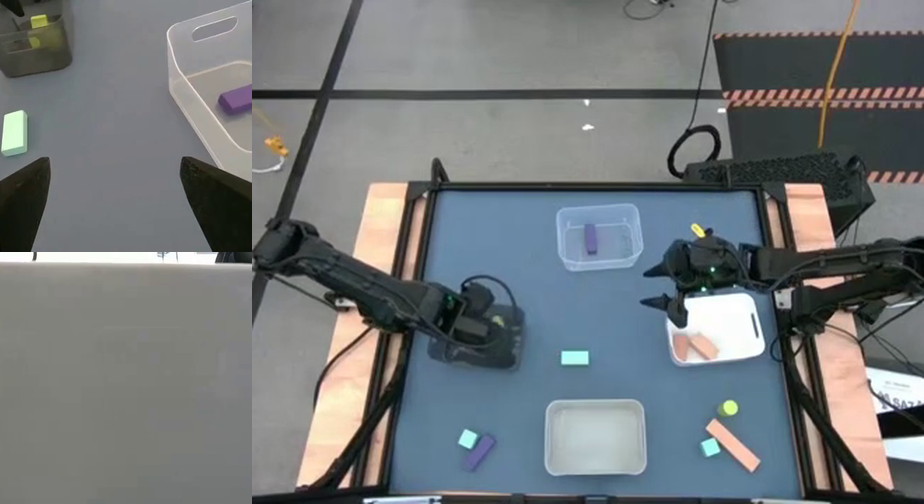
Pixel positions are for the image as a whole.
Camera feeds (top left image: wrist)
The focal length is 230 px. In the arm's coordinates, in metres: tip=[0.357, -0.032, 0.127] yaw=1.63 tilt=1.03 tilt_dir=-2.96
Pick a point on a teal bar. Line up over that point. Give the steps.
Teal bar: at (14, 131)
Spot straight below the gripper: (132, 232)
Offset right in the picture ≈ -0.135 m
Offset up in the picture ≈ 0.119 m
Picture right, in the arm's axes = (cos(yaw), sin(yaw)) = (cos(1.63), sin(1.63)) = (-0.059, 0.998)
Picture up, in the arm's axes = (-sin(yaw), cos(yaw)) = (-0.998, -0.059)
Move = offset right * picture right + offset up * picture up = -0.135 * (-0.059, 0.998) + 0.119 * (-0.998, -0.059) = (-0.111, -0.142) m
New position = tip + move = (0.357, -0.032) + (-0.111, -0.142) = (0.246, -0.174) m
Distance to move = sqrt((-0.111)^2 + (-0.142)^2) = 0.180 m
Lined up before moving (within 0.02 m)? 0.180 >= 0.02, so no
